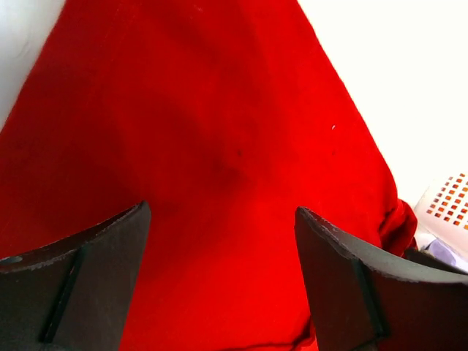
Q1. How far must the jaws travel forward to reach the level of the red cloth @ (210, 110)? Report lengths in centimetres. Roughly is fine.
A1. Roughly 5cm

